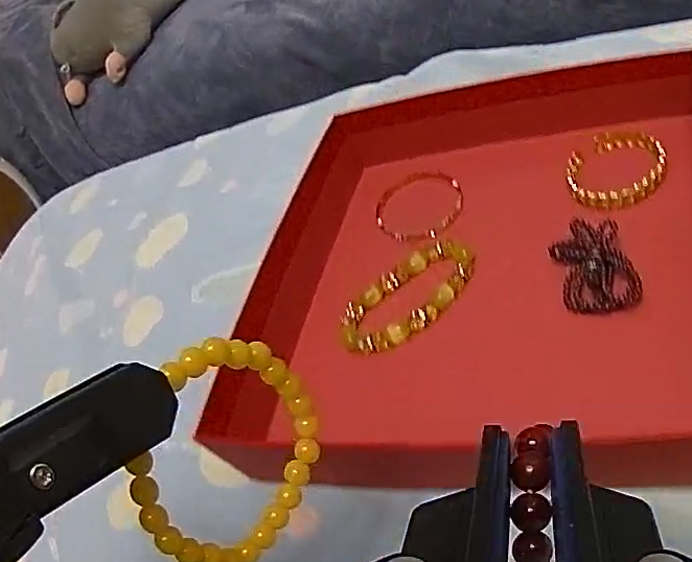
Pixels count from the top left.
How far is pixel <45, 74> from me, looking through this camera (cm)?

121.9

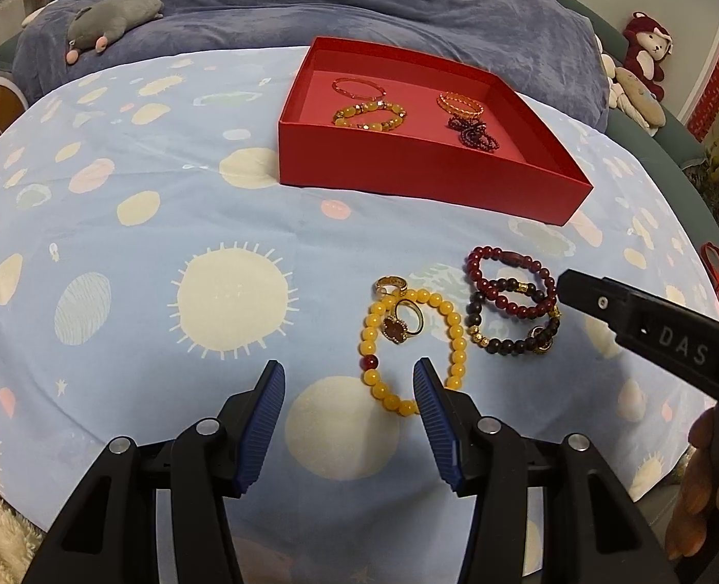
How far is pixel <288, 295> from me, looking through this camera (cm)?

16.0

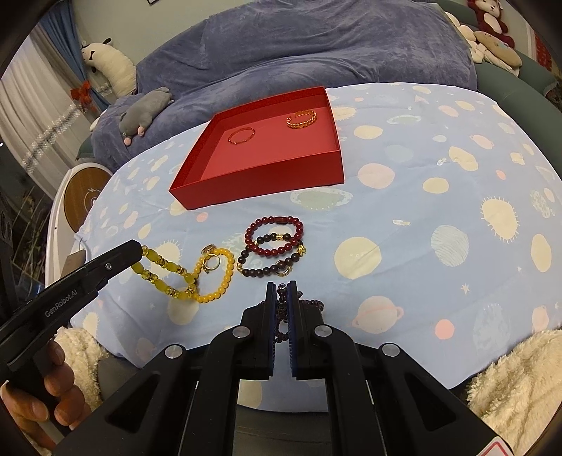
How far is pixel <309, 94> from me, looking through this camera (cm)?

36.1

